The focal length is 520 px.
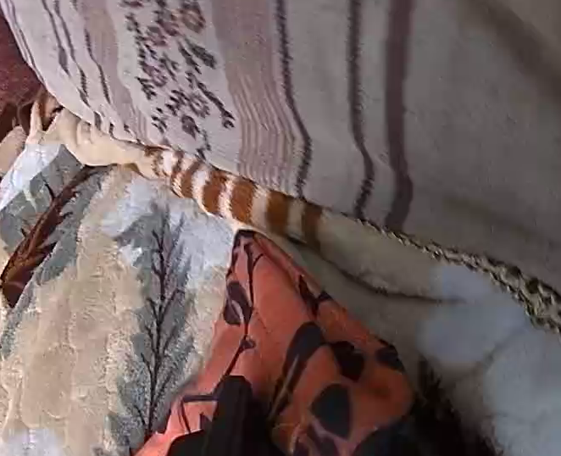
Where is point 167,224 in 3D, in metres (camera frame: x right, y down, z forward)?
(-0.055, -0.002, 0.252)

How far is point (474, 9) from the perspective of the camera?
0.096m

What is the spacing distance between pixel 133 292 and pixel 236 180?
0.279ft

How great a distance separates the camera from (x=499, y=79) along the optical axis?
0.328ft

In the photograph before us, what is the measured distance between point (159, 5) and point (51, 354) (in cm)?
17.9

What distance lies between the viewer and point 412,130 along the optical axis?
124mm

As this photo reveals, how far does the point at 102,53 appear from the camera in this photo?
0.215 m

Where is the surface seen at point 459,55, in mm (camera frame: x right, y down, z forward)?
(38, -37, 103)

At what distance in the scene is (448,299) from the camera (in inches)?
5.50

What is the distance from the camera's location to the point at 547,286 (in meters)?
0.120

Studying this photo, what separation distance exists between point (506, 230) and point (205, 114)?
0.116 m

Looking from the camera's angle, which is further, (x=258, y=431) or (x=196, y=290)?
(x=196, y=290)

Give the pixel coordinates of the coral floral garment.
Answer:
(280, 377)

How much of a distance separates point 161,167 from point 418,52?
0.154 metres

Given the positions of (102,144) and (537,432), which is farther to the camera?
(102,144)

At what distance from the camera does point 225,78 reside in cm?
16.5

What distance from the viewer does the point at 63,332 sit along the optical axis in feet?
0.815

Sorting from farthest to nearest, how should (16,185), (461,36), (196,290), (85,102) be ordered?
1. (16,185)
2. (85,102)
3. (196,290)
4. (461,36)
